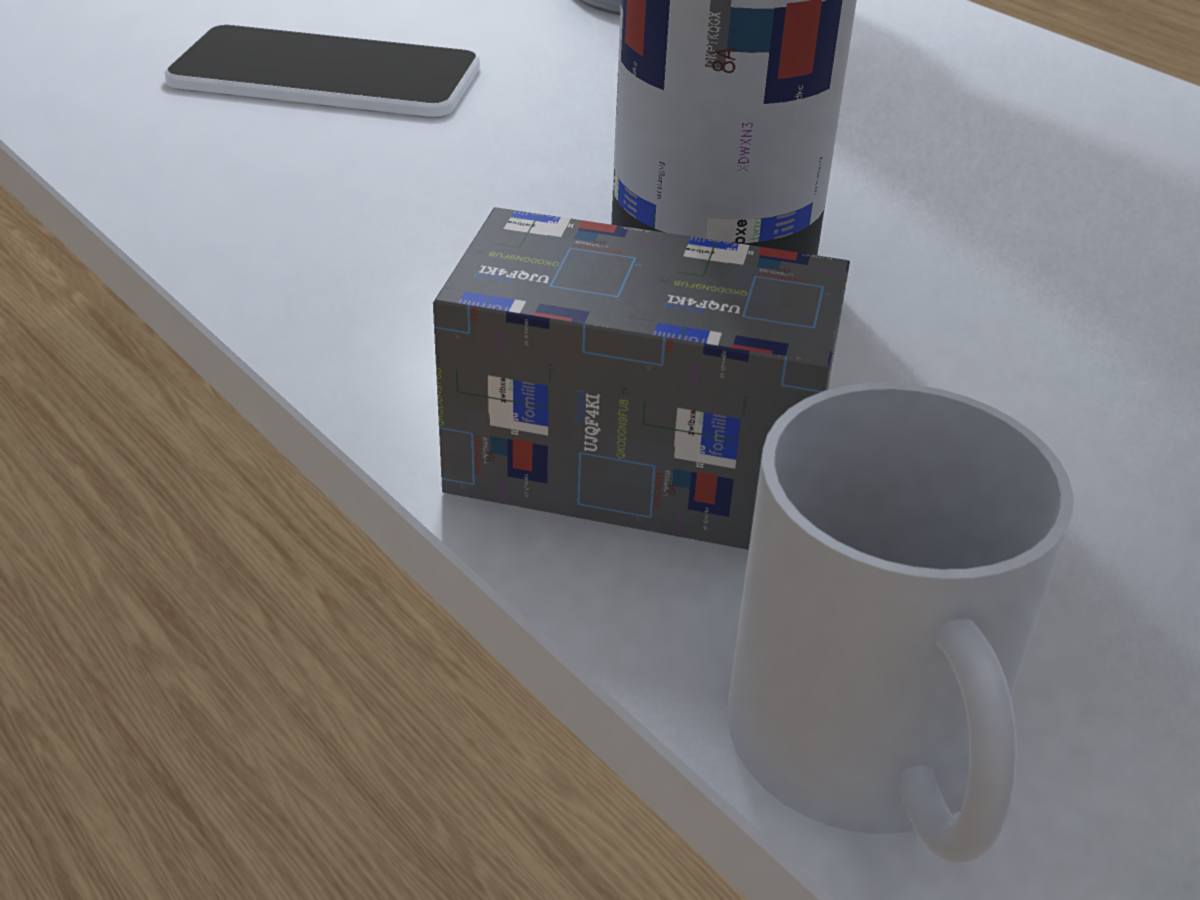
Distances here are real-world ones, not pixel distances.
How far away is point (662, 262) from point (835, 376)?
0.119 meters

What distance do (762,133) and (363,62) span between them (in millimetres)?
310

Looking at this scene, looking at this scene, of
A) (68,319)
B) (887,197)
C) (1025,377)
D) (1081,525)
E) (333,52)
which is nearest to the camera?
(1081,525)

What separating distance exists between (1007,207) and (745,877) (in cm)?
38.8

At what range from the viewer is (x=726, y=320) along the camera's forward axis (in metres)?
0.416

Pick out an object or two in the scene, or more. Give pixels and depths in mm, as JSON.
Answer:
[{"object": "phone", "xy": [325, 71], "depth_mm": 721}]

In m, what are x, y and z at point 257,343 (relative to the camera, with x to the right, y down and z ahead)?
(-0.134, -0.042, 0.535)

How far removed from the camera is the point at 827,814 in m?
0.364

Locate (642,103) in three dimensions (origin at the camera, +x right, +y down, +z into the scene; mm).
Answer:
(16, -130, 512)

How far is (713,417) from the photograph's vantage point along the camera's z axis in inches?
16.57

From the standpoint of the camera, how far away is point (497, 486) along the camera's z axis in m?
0.460

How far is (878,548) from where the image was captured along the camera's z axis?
1.306 feet

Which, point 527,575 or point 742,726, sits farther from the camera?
point 527,575

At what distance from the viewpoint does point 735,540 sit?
44.9 centimetres

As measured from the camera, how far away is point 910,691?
33.0 centimetres

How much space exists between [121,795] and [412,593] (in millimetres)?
346

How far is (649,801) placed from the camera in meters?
0.402

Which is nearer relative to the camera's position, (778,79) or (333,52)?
(778,79)
